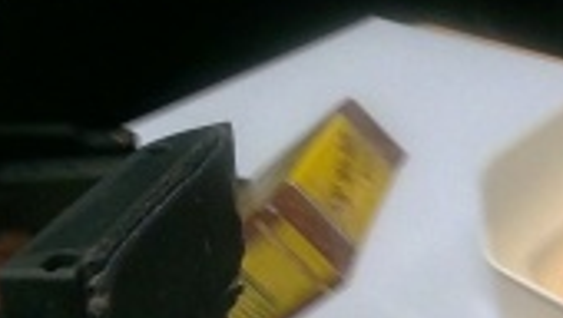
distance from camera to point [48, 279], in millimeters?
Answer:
67 mm
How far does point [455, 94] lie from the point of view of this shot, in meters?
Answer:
0.612 m
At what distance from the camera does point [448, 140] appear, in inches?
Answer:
21.4 in
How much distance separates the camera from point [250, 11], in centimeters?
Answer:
139.7 cm
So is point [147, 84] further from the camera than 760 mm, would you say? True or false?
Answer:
true
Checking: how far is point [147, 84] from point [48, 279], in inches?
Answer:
49.6 in
